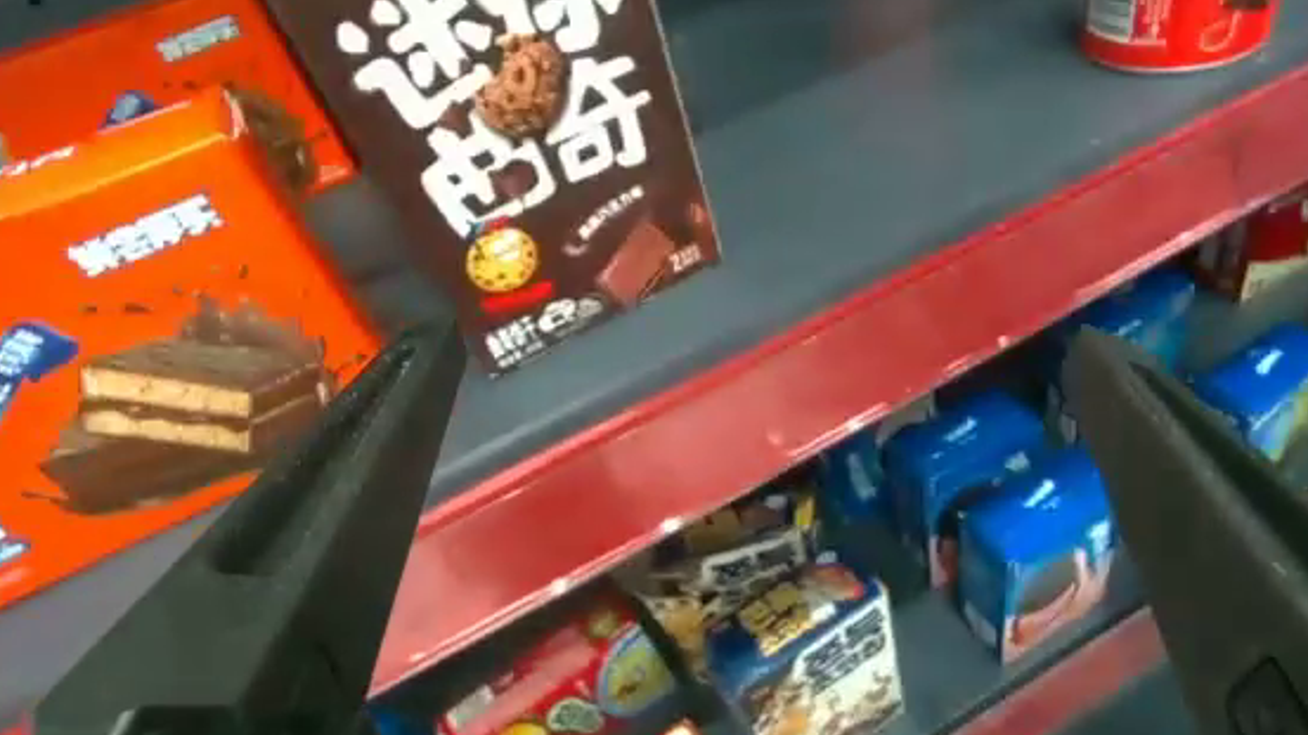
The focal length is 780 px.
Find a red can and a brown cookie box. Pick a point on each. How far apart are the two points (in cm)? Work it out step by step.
Red can: at (1174, 5), depth ≈ 29.1 cm
Brown cookie box: at (526, 150), depth ≈ 22.0 cm
Offset across the image ≈ 24.1 cm
Depth offset = 29.1 - 22.0 = 7.1 cm
Total distance = sqrt(offset across the image^2 + depth offset^2) = sqrt(24.1^2 + 7.1^2) = 25.1 cm
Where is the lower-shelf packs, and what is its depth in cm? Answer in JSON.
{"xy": [989, 514], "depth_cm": 51.0}
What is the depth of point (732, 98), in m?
0.378
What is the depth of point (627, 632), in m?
0.540
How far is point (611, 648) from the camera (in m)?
0.536
